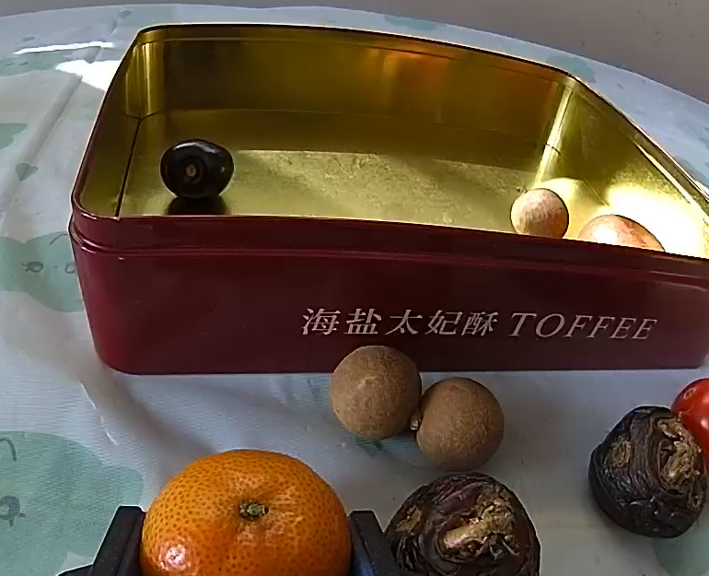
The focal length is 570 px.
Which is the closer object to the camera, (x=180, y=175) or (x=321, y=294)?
(x=321, y=294)

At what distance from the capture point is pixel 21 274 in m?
0.170

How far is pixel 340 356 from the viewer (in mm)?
158

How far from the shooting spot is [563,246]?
146 millimetres

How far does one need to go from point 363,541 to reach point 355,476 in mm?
36

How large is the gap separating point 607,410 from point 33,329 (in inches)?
7.31

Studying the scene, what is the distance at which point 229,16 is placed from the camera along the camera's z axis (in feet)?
1.410

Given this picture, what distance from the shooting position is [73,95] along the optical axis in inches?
11.29

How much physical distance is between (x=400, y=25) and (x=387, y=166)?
0.273m

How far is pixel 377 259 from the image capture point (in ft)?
0.454

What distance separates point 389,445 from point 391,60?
0.211 m

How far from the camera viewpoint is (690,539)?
0.141m

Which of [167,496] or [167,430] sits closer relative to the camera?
[167,496]

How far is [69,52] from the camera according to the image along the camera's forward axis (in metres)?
0.346

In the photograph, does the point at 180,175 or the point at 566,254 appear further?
the point at 180,175

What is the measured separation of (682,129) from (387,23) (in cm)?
29.1

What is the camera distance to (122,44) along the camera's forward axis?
36.1cm

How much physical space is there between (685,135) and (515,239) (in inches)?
17.22

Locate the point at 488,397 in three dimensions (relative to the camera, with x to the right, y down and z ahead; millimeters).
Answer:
(35, 27, 141)

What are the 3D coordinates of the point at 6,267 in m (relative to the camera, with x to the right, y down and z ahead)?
(-0.119, -0.011, 0.171)

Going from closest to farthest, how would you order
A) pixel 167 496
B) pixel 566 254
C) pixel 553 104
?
1. pixel 167 496
2. pixel 566 254
3. pixel 553 104

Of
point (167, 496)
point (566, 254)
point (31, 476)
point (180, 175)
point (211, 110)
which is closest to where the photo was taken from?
point (167, 496)

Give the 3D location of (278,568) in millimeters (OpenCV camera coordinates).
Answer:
(-12, 47, 87)
